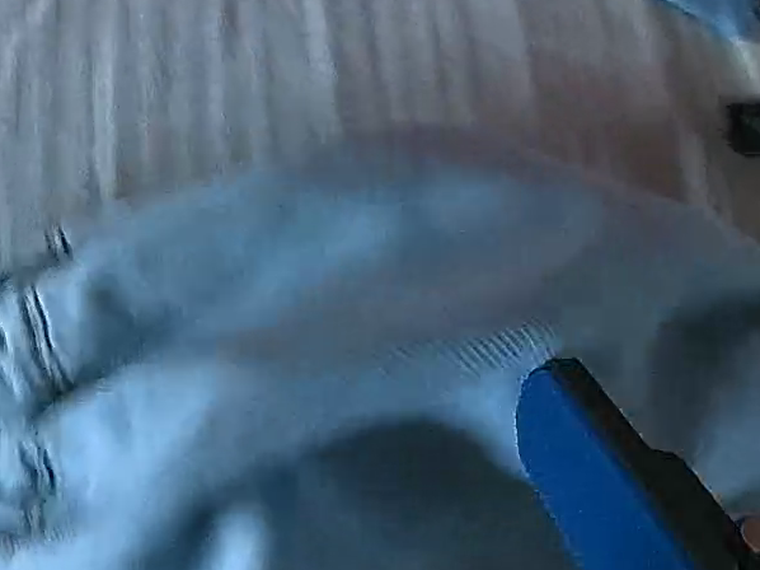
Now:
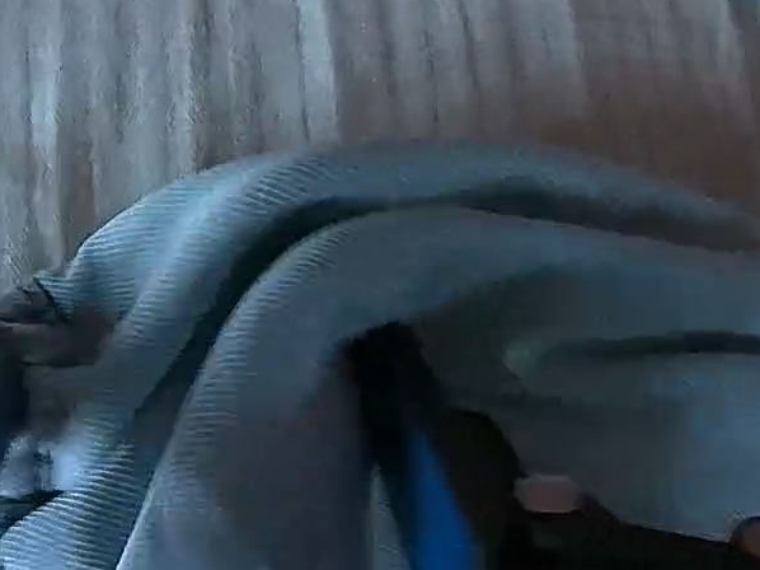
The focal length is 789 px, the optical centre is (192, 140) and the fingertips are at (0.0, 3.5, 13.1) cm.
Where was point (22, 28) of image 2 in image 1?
[86, 24]
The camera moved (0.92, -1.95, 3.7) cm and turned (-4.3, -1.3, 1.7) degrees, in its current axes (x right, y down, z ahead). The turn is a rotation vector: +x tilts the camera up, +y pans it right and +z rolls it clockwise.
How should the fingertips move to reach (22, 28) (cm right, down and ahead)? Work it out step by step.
Match in image 1: (86, 24)
Lens distortion: small
Corrected for the turn = (86, 24) rotated by (4.3, 1.3, -1.7) degrees = (99, -34)
Parallax in x = 99 − 22 = 77 px
Pixels from centre = 99 − 192 = -93 px
Depth = (focal length × move right − pixels from centre × move ahead) ÷ parallax = (789 × 0.92 − (-93) × 3.7) ÷ 77 = (725.88 − (-344.1)) ÷ 77 = 1069.98 ÷ 77 = 13.9 cm
Right of the camera = (x − centre x) × depth ÷ focal length = (22 − 192) × 13.9 ÷ 789 = -3.0 cm
Down from the camera = (y − centre y) × depth ÷ focal length = (28 − 140) × 13.9 ÷ 789 = -2.0 cm
From the fingertips = (right, down, depth) − fingertips = (-3.0, -2.0, 13.9) − (0.0, 3.5, 13.1) = (-3.0, -5.5, 0.8) cm
Between the fingers? no
